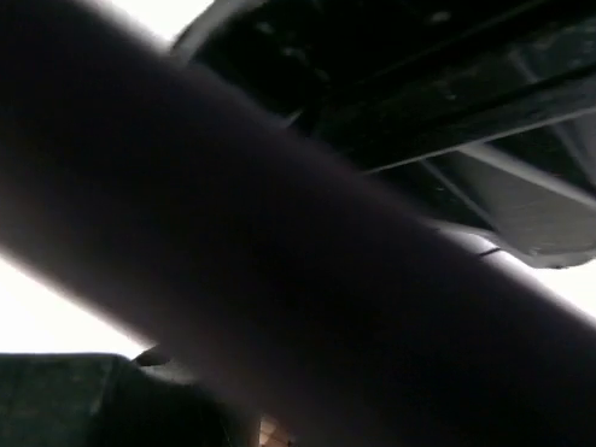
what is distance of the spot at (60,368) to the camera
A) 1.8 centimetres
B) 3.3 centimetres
B
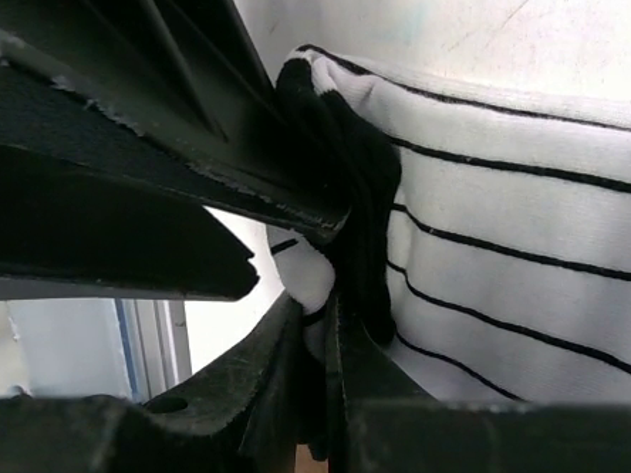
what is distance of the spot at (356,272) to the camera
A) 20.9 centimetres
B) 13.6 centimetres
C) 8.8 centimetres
B
